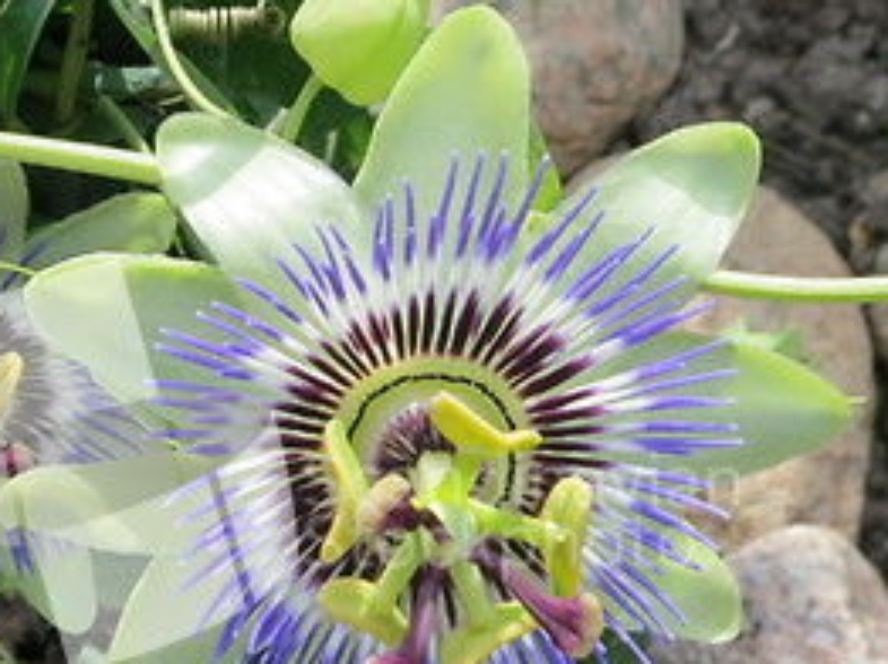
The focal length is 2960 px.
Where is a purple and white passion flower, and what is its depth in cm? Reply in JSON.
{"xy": [435, 411], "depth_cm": 32.9}
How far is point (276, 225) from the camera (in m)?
0.323
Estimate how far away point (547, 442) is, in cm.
34.2
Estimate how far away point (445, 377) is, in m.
0.344
